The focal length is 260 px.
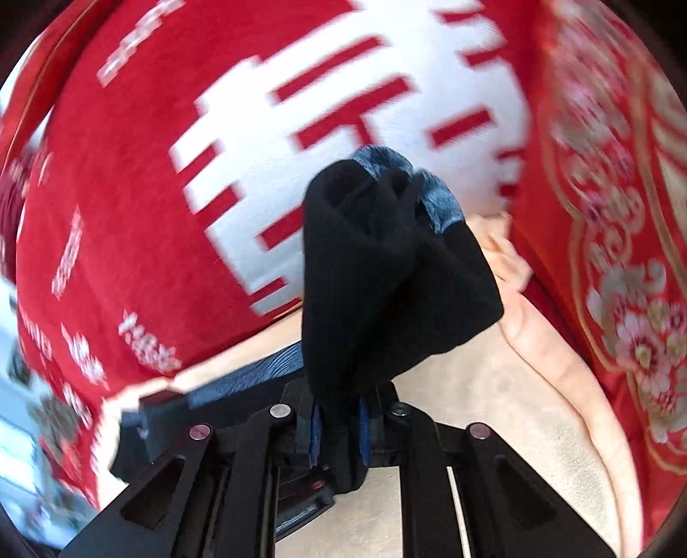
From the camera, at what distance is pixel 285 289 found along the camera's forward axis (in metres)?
0.270

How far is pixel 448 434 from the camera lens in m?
0.068

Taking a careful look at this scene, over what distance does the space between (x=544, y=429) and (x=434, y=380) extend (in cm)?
9.7

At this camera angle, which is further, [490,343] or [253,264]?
[253,264]

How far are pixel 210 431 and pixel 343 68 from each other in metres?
0.240

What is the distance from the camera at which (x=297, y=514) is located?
131 mm

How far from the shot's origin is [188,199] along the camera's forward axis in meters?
0.213

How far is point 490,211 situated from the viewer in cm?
22.6

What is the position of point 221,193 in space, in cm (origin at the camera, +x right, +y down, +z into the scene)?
(-10.4, -8.9, 21.0)

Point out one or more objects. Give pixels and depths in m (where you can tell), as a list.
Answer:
- pants (387, 274)
- cream cover (515, 407): 0.141 m
- blue band (437, 201)

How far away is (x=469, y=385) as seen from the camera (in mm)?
171

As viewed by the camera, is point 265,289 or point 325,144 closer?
point 325,144

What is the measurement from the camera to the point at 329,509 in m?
0.161

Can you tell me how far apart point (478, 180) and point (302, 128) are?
0.162m

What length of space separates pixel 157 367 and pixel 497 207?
56.0cm

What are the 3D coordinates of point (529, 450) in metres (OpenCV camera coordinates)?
(0.127, 0.105, 0.116)

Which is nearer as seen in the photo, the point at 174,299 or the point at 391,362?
the point at 391,362

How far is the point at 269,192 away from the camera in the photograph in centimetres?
20.9
